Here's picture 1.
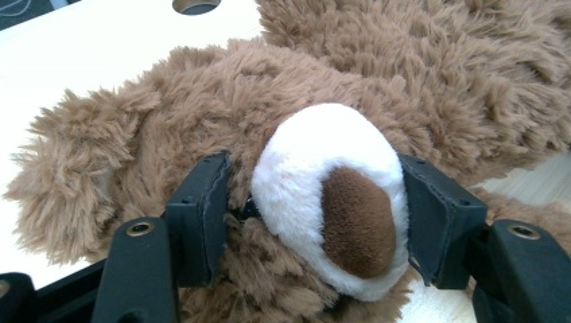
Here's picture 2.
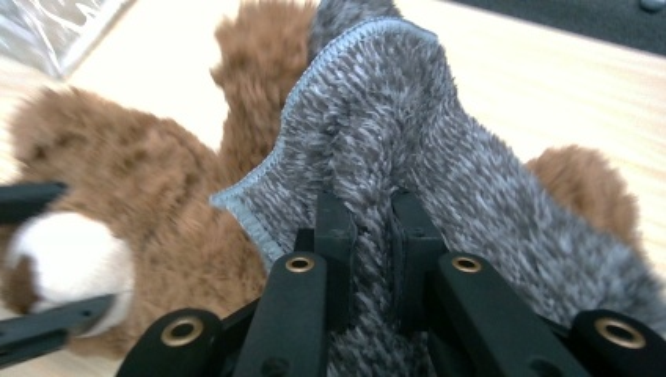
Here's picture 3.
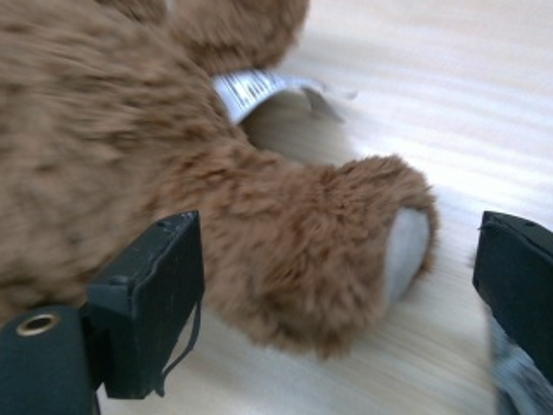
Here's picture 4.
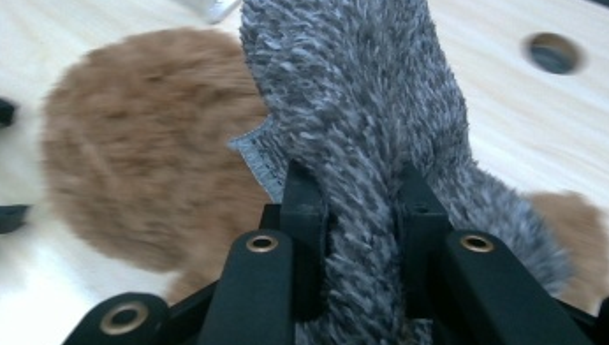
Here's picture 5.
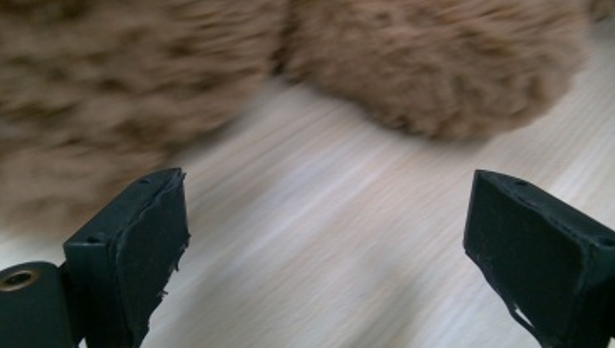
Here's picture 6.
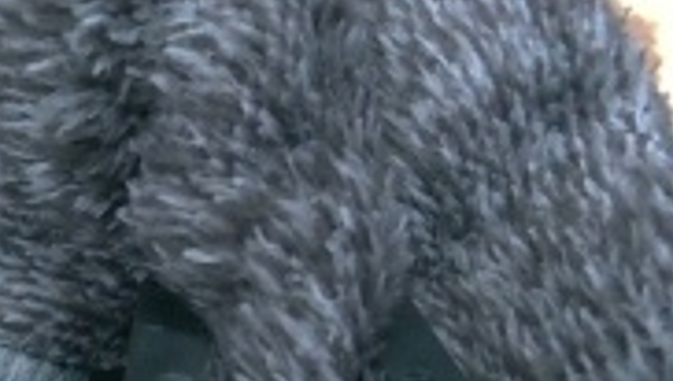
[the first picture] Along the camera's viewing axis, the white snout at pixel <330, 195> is 6.7 cm out.
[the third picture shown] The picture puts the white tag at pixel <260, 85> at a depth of 17.9 cm.
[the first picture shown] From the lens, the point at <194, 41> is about 26.3 cm away.
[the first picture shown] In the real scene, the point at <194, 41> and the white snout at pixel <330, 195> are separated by 24.6 cm, point to point.
